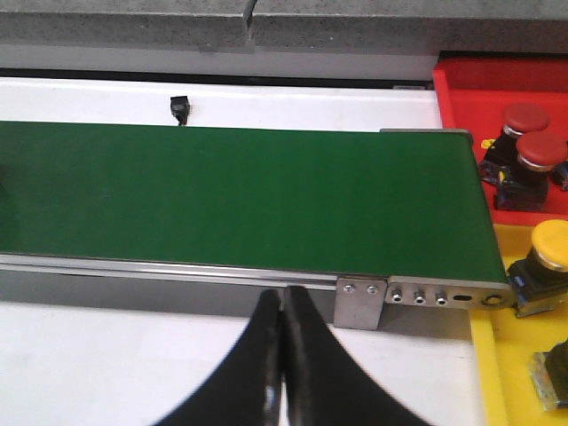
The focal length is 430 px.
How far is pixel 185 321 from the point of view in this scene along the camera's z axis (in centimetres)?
35.0

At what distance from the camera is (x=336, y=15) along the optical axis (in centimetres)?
47.6

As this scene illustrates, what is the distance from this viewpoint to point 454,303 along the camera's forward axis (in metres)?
0.29

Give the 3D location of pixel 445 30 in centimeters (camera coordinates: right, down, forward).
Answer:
(17.1, -18.7, 47.3)

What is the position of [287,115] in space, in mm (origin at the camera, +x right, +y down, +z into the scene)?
(1, -105, 520)

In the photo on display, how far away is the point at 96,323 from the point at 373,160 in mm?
261

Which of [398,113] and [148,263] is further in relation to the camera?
[398,113]

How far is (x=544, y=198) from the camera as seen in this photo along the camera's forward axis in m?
0.37

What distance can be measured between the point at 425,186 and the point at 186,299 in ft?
0.68

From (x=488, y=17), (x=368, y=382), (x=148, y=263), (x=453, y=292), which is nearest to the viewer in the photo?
(x=368, y=382)

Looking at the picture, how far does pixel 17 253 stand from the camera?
0.31 m

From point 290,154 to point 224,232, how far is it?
0.10 m

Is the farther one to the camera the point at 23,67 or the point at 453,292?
the point at 23,67

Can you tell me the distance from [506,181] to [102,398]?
359mm

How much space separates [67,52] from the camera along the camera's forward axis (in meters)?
0.57

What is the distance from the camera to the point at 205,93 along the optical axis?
556mm

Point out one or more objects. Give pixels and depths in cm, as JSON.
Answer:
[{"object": "yellow tray", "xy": [483, 374], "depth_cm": 28.8}, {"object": "red tray", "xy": [462, 81], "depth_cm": 52.2}]

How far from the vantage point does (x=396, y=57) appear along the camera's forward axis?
51.8 cm
